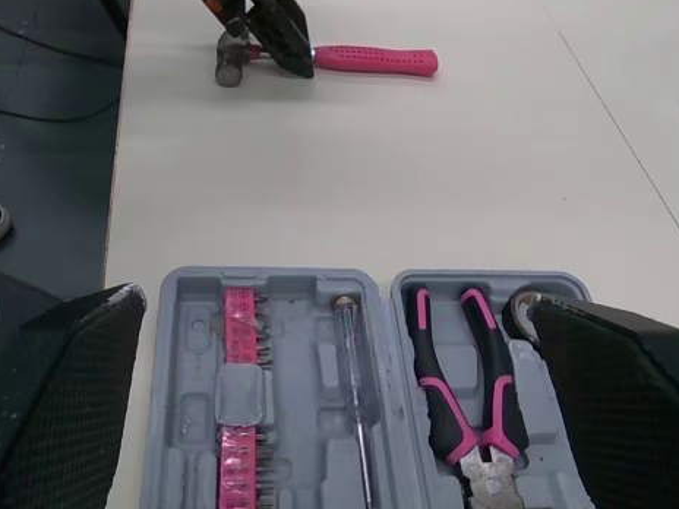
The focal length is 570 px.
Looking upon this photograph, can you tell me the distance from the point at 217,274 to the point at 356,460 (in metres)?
0.121

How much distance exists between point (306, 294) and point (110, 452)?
244mm

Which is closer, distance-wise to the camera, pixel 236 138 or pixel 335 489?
pixel 335 489

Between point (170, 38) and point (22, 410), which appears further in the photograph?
point (170, 38)

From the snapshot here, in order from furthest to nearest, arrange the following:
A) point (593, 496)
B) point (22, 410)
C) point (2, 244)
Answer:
point (2, 244), point (593, 496), point (22, 410)

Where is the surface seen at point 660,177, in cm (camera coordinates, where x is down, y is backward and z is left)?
(-5.8, -45.3, -24.5)

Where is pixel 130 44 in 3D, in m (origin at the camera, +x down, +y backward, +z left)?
(-0.169, -0.450, 0.168)

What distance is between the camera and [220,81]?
431mm

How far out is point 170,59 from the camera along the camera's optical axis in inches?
17.50

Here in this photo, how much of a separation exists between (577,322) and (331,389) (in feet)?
0.696

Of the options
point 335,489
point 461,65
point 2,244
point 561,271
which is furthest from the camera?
point 2,244

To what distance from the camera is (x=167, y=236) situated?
343 millimetres

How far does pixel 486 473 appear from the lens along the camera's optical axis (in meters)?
0.270

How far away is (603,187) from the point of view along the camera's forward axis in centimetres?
43.4

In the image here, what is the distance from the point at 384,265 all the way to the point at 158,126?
7.42 inches

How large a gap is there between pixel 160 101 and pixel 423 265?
0.226 meters

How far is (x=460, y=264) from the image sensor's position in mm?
366

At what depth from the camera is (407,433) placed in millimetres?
271

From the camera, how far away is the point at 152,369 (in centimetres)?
26.9

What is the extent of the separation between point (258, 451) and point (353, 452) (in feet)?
0.146

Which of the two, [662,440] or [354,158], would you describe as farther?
[354,158]

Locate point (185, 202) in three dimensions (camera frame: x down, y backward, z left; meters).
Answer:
(-0.033, -0.361, 0.100)

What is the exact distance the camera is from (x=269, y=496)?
25.3 centimetres
